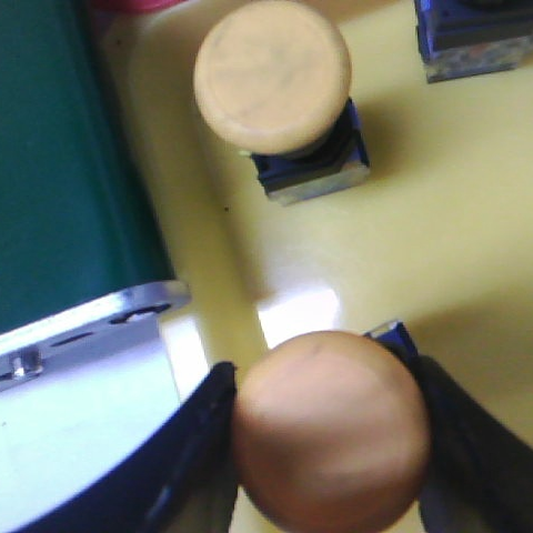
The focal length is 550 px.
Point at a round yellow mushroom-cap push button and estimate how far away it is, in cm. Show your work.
Location: (273, 69)
Edges: (194, 77), (350, 77)
Span in pixels = 350 - 194 = 156 px
Real span ≈ 3.7 cm
Distance = focal length × real span / span in pixels = 550 × 3.7 / 156 = 13.0 cm
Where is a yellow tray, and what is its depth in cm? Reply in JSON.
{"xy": [511, 227], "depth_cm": 19.2}
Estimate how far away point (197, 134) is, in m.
0.208
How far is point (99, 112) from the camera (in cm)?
14.5
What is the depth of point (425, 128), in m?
0.201
